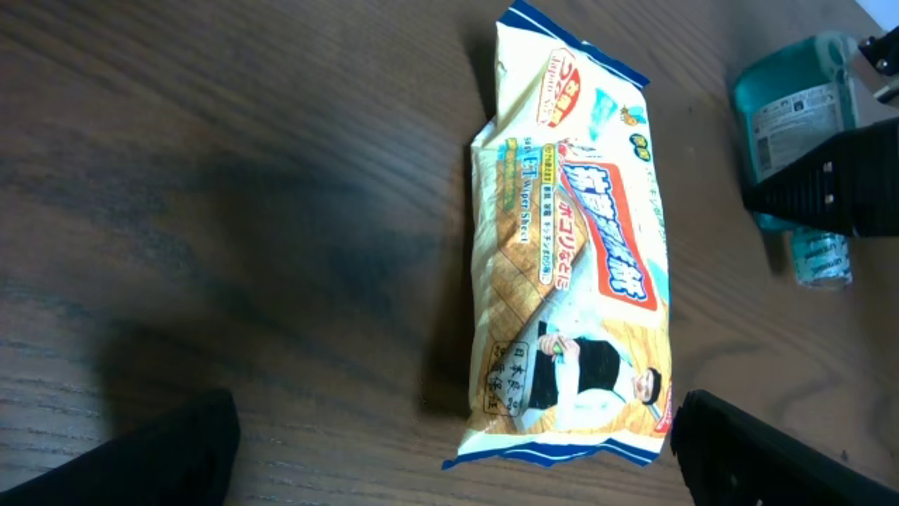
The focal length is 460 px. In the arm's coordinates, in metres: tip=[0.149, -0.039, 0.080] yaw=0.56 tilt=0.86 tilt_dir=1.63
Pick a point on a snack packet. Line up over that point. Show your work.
Snack packet: pixel (569, 381)
Where the gripper would land: (331, 398)
Gap right in the picture ≈ 0.074 m
Gap up in the picture ≈ 0.007 m
Picture right, in the arm's axes = (cos(yaw), sin(yaw)) = (cos(0.56), sin(0.56)) = (0.847, 0.531)
Picture up, in the arm's axes = (-sin(yaw), cos(yaw)) = (-0.531, 0.847)
Move = gap right × picture right + gap up × picture up = 0.074 × (0.847, 0.531) + 0.007 × (-0.531, 0.847) = (0.059, 0.045) m
Goal = tip + move = (0.149, -0.039) + (0.059, 0.045) = (0.208, 0.006) m
Length of the move = √(0.059² + 0.045²) = 0.074 m
Lined up before moving (within 0.02 m)? 0.074 ≥ 0.02, so no
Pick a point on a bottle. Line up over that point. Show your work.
Bottle: pixel (794, 97)
Where the gripper would land: (331, 398)
Gap right in the picture ≈ 0.303 m
Gap up in the picture ≈ 0.205 m
Picture right, in the arm's axes = (cos(yaw), sin(yaw)) = (cos(0.56), sin(0.56)) = (0.847, 0.531)
Picture up, in the arm's axes = (-sin(yaw), cos(yaw)) = (-0.531, 0.847)
Move = gap right × picture right + gap up × picture up = 0.303 × (0.847, 0.531) + 0.205 × (-0.531, 0.847) = (0.148, 0.335) m
Goal = tip + move = (0.149, -0.039) + (0.148, 0.335) = (0.297, 0.296) m
Length of the move = √(0.148² + 0.335²) = 0.366 m
Lined up before moving (within 0.02 m)? 0.366 ≥ 0.02, so no
